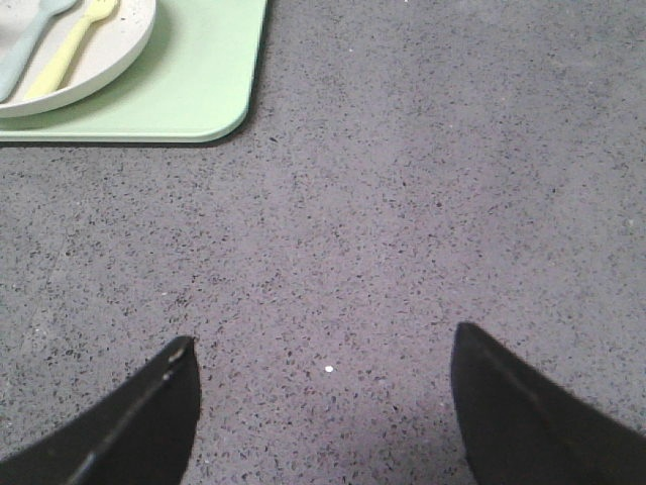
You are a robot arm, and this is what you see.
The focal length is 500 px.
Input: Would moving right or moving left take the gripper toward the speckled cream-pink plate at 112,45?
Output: Left.
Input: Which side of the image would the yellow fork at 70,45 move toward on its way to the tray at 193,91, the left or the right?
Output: Right.
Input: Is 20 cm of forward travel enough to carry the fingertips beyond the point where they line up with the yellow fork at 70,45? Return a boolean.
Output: False
